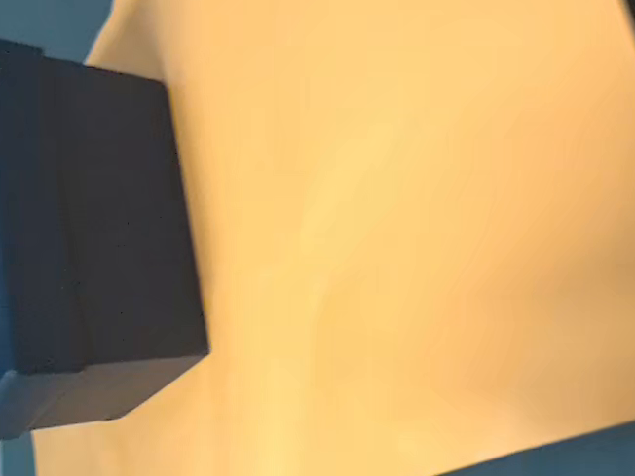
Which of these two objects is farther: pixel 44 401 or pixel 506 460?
pixel 44 401

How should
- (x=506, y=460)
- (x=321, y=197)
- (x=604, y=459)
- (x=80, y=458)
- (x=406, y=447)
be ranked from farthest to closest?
(x=80, y=458) > (x=321, y=197) > (x=406, y=447) > (x=506, y=460) > (x=604, y=459)

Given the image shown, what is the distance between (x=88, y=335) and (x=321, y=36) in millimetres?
130

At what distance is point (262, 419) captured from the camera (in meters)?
0.242

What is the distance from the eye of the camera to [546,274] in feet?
0.477

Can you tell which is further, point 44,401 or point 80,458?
point 80,458

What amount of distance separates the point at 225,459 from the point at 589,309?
0.175 m

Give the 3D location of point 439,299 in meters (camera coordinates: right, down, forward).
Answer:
(0.033, 0.016, 0.171)

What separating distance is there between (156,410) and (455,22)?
0.229m

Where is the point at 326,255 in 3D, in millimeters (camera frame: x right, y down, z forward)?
(4, 6, 213)

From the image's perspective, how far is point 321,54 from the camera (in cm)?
22.1

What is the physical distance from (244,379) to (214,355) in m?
0.026

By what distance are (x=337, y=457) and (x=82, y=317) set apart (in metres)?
0.110

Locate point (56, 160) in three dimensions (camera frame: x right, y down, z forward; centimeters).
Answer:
(-9.6, -2.5, 27.1)

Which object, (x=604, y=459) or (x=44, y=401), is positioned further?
(x=44, y=401)

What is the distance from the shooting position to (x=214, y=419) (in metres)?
0.273

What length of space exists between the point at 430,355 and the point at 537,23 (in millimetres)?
80

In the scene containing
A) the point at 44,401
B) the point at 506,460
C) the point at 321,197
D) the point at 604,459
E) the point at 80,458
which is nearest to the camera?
the point at 604,459

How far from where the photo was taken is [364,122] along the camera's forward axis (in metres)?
0.200

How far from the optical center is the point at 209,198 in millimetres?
285

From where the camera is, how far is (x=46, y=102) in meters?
0.277

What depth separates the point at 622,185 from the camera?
13.2 cm

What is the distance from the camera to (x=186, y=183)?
303mm
